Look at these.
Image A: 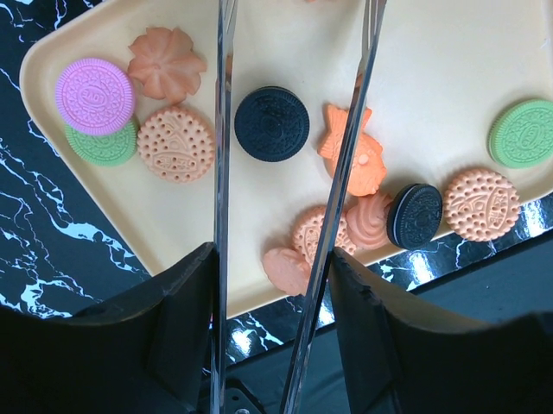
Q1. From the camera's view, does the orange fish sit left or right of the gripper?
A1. right

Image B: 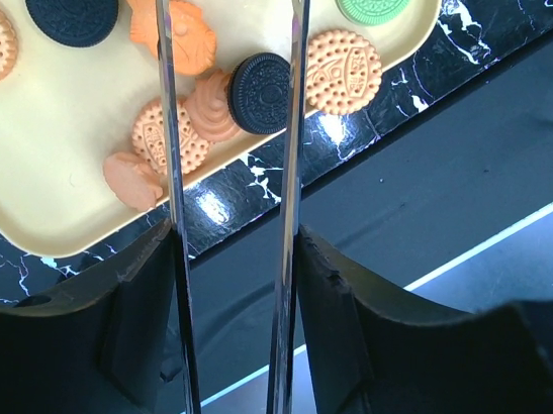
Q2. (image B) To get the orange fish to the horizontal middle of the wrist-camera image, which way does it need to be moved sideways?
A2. right

